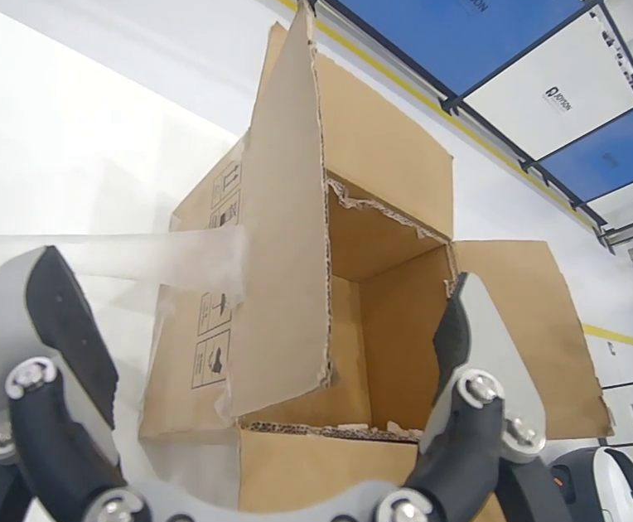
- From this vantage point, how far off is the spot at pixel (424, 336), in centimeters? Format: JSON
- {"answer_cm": 50.6}
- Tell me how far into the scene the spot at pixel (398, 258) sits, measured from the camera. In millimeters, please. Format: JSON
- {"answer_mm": 542}
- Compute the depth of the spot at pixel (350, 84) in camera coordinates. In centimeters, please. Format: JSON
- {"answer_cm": 42.5}
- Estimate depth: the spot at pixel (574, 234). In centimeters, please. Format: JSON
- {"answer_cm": 431.1}
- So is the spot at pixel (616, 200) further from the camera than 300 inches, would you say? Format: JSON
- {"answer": false}
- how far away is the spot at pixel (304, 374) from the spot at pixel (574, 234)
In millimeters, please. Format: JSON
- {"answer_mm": 4918}
